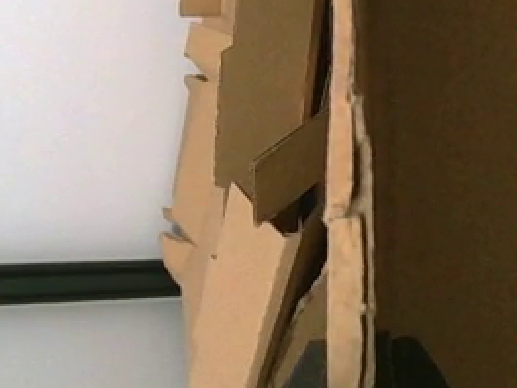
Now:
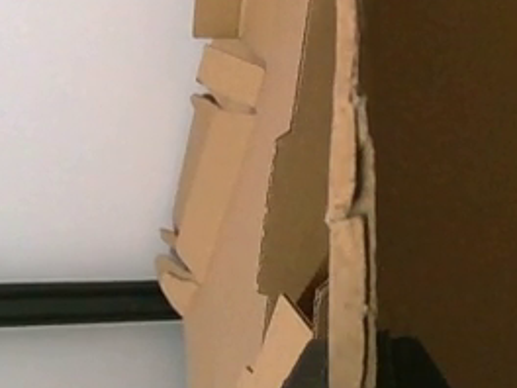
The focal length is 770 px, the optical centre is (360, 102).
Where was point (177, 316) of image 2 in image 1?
[179, 291]
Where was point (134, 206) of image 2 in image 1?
[135, 186]
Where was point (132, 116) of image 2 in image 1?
[130, 99]
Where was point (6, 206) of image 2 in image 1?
[16, 187]
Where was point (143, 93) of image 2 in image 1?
[140, 76]
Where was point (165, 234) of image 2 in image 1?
[167, 212]
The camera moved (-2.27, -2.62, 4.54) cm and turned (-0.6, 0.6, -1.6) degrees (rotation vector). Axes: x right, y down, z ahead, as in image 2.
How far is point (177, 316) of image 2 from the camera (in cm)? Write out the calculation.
In image 1: (179, 291)
Lens distortion: small
Corrected for the turn = (179, 291) rotated by (0.6, -0.6, 1.6) degrees = (166, 278)
Shift in y = 278 − 316 = -38 px
Pixels from centre = 278 − 102 = 176 px
Depth = (focal length × move down − pixels from centre × move ahead) ÷ shift = (770 × (-2.62) − 176 × 4.54) ÷ (-38) = (-2017.4 − 799.04) ÷ (-38) = -2816.44 ÷ (-38) = 74.1 cm
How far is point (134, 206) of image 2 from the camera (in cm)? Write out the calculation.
In image 1: (135, 186)
Lens distortion: small
Corrected for the turn = (135, 186) rotated by (0.6, -0.6, 1.6) degrees = (124, 172)
Shift in y = 172 − 206 = -34 px
Pixels from centre = 172 − 102 = 70 px
Depth = (focal length × move down − pixels from centre × move ahead) ÷ shift = (770 × (-2.62) − 70 × 4.54) ÷ (-34) = (-2017.4 − 317.8) ÷ (-34) = -2335.2 ÷ (-34) = 68.7 cm
